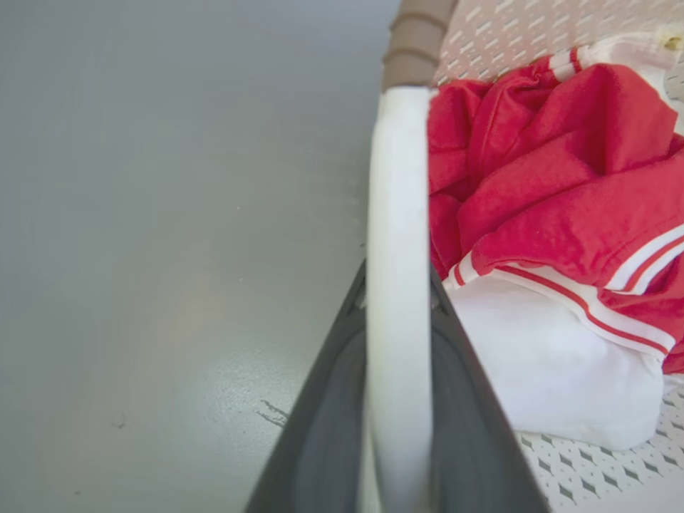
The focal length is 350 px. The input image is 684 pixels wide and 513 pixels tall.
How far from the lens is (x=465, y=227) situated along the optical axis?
0.156 meters

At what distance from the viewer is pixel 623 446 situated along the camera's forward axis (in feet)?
0.501

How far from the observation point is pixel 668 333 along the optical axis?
0.142 meters

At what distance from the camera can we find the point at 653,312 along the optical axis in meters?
0.143

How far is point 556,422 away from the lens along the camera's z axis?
0.534 feet
